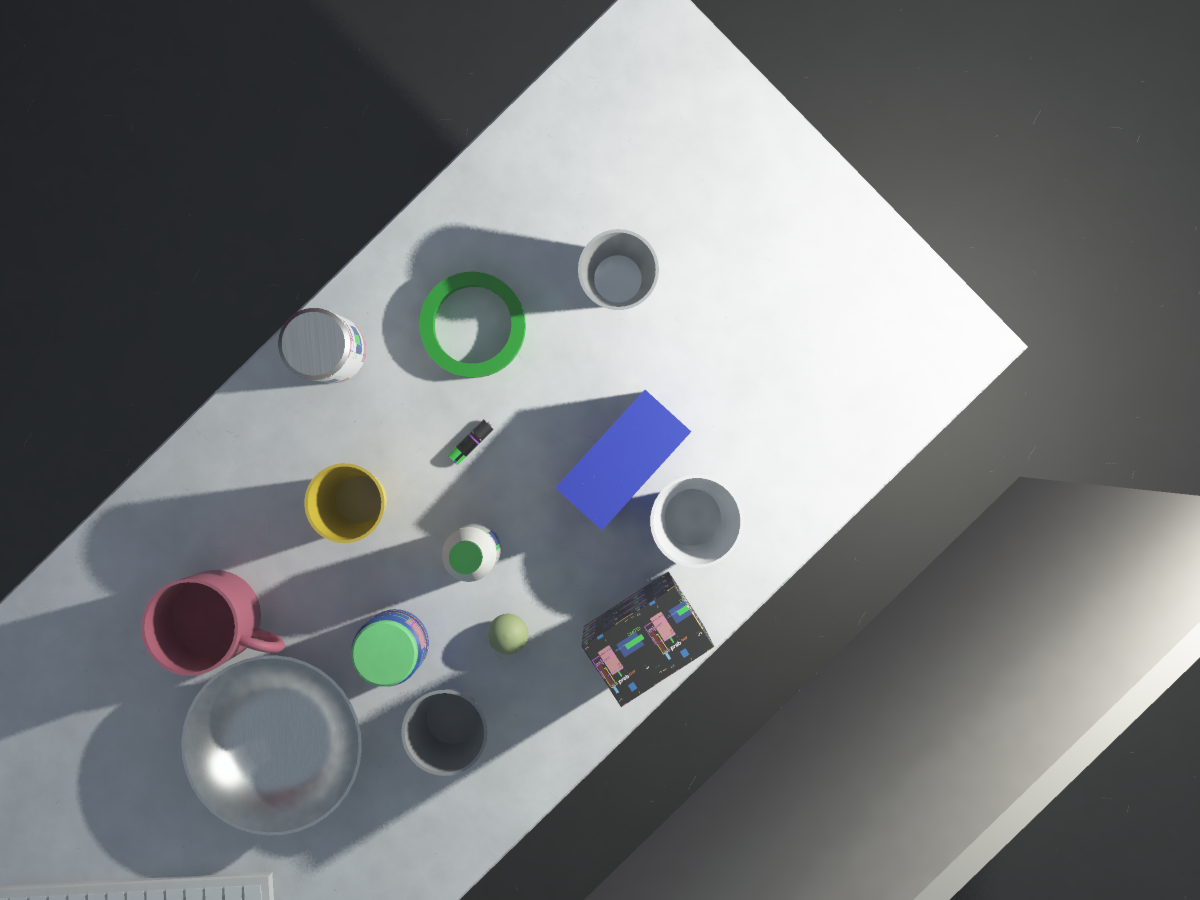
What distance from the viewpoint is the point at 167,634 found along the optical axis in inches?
70.43

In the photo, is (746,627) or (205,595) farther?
(746,627)

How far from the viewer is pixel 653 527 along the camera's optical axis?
68.10 inches

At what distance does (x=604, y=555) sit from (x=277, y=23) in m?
1.098

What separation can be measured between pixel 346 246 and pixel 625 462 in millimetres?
950

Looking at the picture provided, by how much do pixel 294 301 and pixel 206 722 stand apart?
891mm

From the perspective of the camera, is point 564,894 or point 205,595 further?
point 564,894

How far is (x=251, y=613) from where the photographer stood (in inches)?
70.00

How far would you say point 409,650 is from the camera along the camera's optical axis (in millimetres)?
1724

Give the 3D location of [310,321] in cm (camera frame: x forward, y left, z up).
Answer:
(169.9, 26.4, 11.7)

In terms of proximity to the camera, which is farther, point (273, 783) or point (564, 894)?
point (564, 894)

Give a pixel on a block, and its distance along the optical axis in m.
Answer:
[623,459], 1.730 m

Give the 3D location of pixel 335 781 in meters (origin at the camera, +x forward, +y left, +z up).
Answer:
(1.799, 0.255, -0.320)

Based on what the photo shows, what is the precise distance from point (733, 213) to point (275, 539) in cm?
54.9

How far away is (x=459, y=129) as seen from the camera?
2553mm

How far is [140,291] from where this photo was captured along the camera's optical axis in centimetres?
255.7

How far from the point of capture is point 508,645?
178.5 cm

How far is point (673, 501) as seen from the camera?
181.7cm
